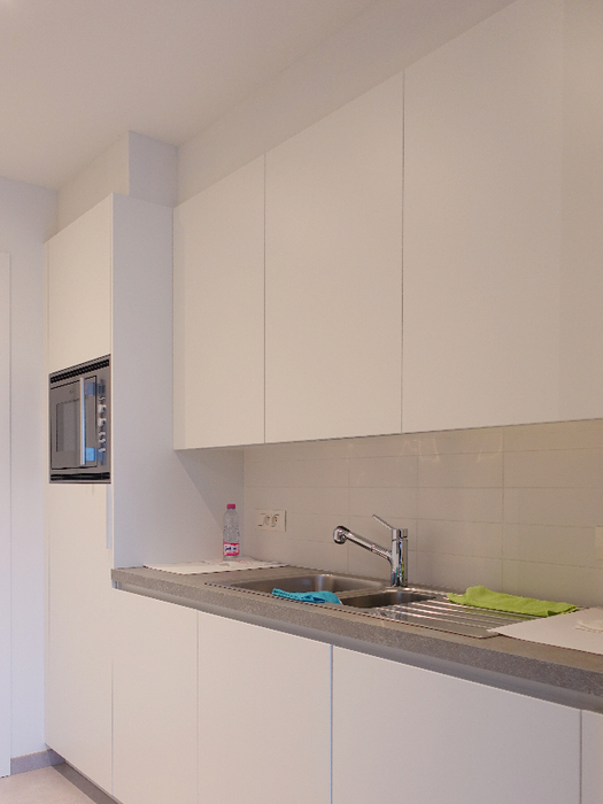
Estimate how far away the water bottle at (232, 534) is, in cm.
277.2
